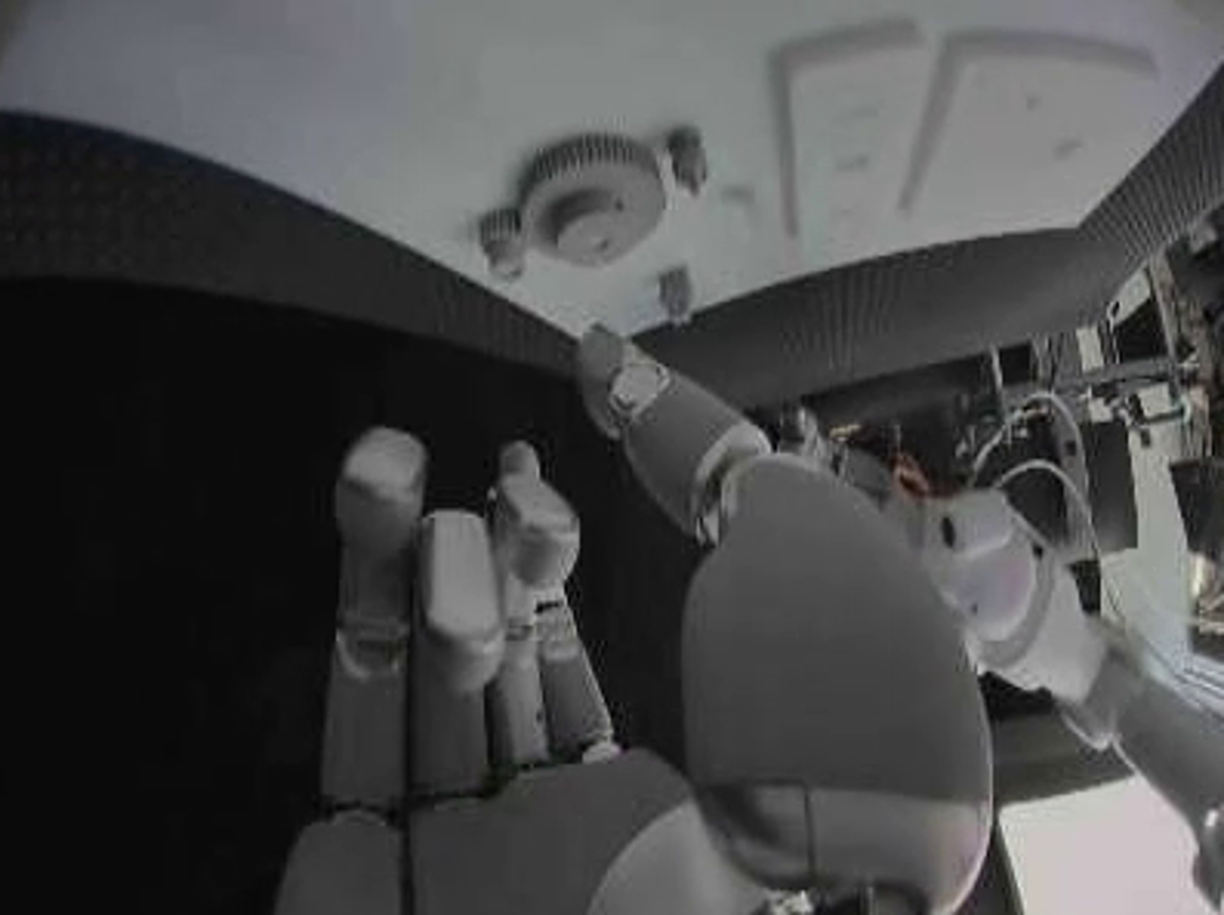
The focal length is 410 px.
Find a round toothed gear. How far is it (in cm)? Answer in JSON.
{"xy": [599, 195], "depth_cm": 13.9}
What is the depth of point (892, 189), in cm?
15.6
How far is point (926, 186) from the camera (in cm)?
15.1
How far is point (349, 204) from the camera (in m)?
0.12
